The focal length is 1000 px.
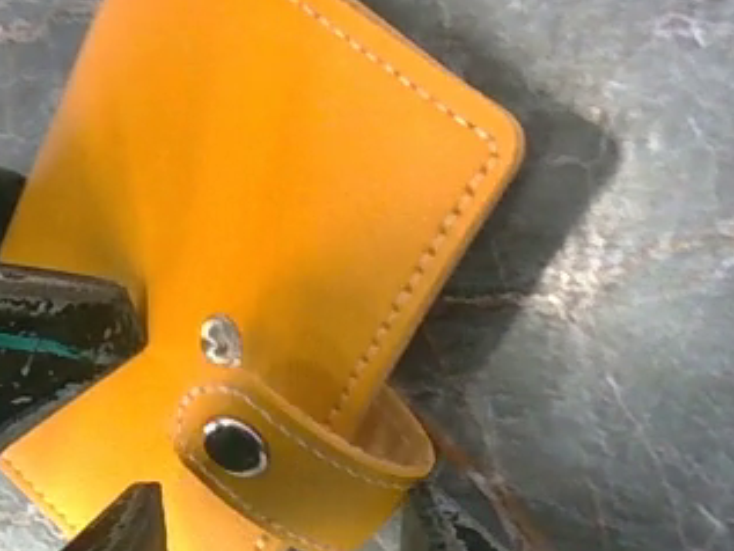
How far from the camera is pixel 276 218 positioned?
148 millimetres

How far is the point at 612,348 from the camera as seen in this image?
136mm

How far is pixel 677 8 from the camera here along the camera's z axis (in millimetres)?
130

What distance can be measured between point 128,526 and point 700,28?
0.303 ft

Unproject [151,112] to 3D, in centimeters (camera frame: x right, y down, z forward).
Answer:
(-3.4, -2.5, 15.8)

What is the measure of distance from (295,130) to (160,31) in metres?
0.029

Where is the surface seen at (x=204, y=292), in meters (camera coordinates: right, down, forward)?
(-0.025, 0.003, 0.155)

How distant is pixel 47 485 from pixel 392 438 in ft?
0.237

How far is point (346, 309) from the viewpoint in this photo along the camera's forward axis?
0.143 m

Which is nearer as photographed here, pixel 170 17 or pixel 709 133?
pixel 709 133

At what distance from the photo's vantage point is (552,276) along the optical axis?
0.140 metres

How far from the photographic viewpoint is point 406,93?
138mm

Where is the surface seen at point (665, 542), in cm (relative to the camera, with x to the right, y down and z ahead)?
(4.0, 3.6, 13.3)

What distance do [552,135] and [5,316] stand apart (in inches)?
3.12

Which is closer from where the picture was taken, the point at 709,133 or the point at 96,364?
the point at 709,133

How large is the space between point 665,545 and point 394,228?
56 millimetres

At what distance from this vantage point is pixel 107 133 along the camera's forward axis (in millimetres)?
163

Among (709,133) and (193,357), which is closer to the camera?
(709,133)

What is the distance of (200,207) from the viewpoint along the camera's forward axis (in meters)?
0.155

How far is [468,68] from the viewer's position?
0.145 m

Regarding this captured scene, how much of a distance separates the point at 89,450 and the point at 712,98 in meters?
0.113
